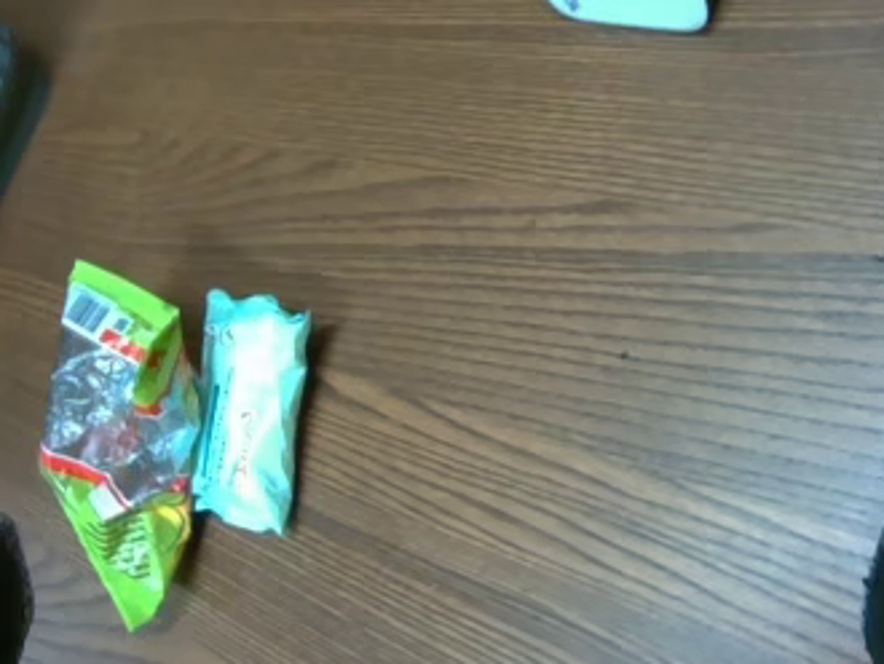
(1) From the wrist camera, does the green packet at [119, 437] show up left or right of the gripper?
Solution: left
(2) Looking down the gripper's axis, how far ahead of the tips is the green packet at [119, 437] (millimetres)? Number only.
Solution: 305
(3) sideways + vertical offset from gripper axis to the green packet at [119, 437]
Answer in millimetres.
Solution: left: 175, then down: 215
